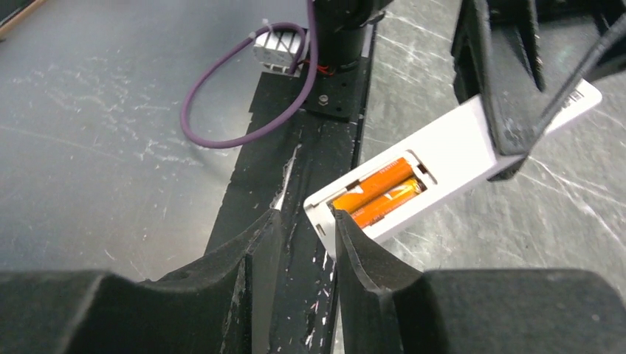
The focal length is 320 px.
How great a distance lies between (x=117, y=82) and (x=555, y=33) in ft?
1.322

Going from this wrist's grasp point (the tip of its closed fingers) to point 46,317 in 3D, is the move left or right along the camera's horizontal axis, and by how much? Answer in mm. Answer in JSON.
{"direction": "left", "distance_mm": 20}

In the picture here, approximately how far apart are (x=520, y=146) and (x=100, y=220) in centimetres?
32.5

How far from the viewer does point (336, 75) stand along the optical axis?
396 mm

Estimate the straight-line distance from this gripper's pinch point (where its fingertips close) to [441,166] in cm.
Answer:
6.8

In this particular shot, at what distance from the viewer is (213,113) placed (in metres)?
0.354

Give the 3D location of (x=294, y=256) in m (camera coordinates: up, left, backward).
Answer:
(-0.074, 0.022, -0.293)

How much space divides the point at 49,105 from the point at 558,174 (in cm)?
57.6

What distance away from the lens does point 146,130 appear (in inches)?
13.19

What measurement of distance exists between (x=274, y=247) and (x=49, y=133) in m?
0.329

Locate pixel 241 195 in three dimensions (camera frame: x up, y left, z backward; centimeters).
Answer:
(-1.9, 7.5, -31.1)

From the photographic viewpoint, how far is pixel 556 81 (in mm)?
147

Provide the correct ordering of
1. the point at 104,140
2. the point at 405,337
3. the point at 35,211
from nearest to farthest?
the point at 405,337 < the point at 35,211 < the point at 104,140

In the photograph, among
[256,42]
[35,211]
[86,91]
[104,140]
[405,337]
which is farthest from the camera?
[256,42]

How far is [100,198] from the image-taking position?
295mm

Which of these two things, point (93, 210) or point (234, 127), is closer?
point (93, 210)

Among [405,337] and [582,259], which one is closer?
[405,337]

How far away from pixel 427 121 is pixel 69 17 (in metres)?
0.468

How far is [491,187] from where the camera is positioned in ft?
1.164

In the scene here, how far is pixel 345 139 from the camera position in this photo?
0.361 meters

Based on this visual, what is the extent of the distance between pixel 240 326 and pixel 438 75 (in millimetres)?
436

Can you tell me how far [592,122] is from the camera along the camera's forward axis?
424mm

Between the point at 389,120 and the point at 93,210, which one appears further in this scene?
the point at 389,120

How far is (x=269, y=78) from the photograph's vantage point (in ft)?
1.268

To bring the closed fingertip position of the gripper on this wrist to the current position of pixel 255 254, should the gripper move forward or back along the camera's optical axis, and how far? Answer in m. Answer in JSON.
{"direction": "back", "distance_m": 0.059}

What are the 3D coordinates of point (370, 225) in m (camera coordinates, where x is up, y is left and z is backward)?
(-0.023, -0.024, -0.150)

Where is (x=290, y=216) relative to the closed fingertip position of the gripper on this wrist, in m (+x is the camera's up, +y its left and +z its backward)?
(-0.021, 0.022, -0.162)
